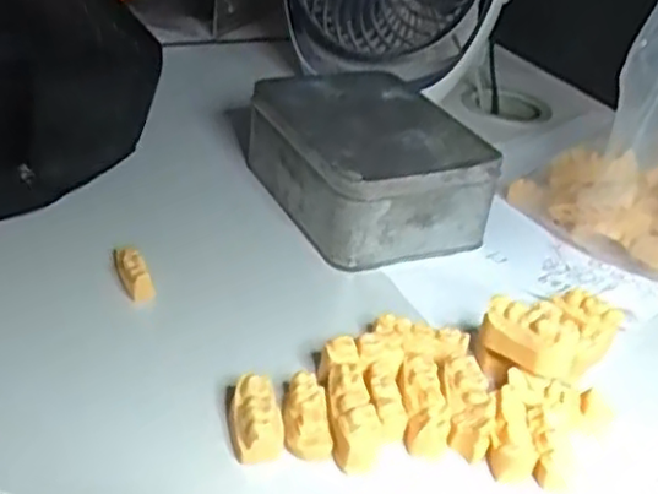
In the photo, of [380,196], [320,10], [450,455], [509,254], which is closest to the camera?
[450,455]

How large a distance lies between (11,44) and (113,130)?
73 mm

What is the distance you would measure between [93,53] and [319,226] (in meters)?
0.149

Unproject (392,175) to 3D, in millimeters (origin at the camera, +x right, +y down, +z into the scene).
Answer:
(29, -33, 396)

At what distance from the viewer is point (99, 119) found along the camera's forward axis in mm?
421

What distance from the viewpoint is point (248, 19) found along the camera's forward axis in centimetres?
66.4

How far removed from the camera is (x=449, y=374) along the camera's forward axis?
340 mm

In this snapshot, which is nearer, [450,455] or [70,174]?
[450,455]

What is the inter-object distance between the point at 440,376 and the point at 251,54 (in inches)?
15.04

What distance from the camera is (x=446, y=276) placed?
1.430 ft

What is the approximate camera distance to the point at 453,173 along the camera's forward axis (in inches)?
16.12

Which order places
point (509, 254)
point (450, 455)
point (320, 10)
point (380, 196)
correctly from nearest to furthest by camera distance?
point (450, 455) → point (380, 196) → point (509, 254) → point (320, 10)

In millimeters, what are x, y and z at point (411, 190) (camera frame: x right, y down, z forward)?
(39, -27, 404)

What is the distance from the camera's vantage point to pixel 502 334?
35.1 cm

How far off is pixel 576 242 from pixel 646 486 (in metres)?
0.167

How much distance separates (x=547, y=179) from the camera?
1.568 ft

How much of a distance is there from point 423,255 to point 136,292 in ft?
0.482

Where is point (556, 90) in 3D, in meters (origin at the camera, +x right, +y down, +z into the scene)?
(0.178, -0.123, 0.676)

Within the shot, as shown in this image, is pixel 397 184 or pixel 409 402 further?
pixel 397 184

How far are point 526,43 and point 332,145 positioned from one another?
1.050ft

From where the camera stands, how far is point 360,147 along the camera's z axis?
0.418 meters

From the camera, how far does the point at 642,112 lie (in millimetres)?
401

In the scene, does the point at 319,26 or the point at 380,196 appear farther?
the point at 319,26
